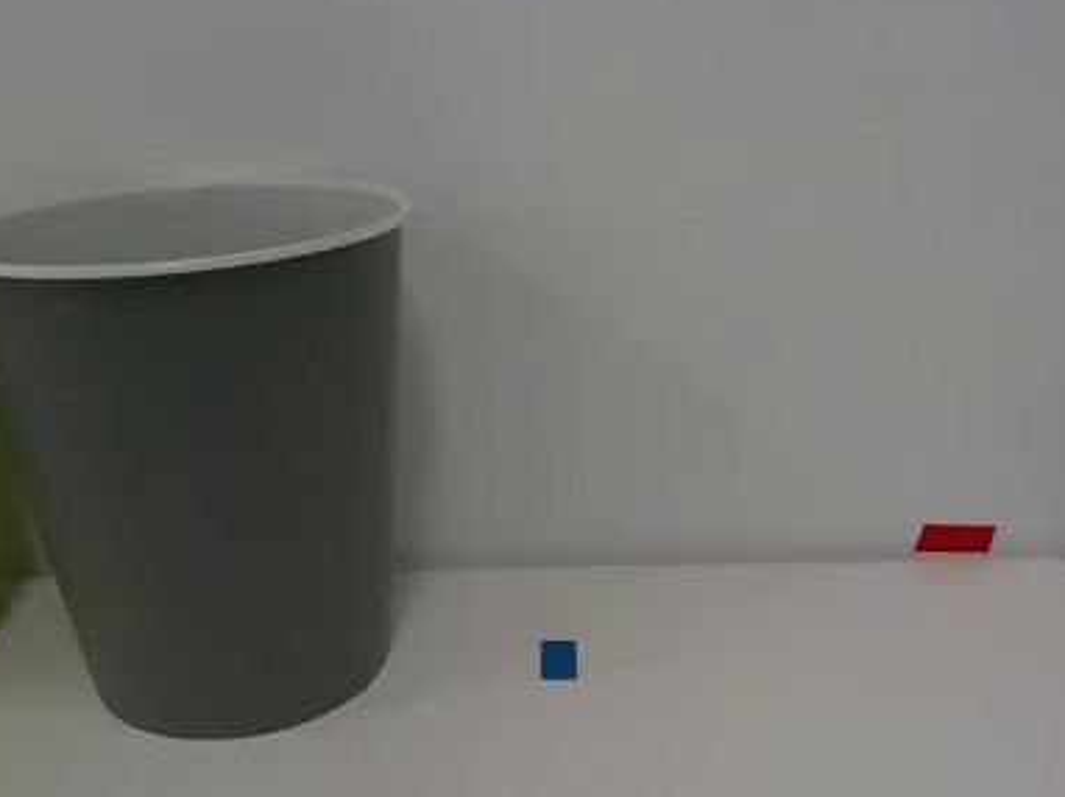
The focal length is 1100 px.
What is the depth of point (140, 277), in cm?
39.4
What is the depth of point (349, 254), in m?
0.431
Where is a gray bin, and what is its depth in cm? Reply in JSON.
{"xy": [204, 438], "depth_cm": 43.8}
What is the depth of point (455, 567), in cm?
67.6
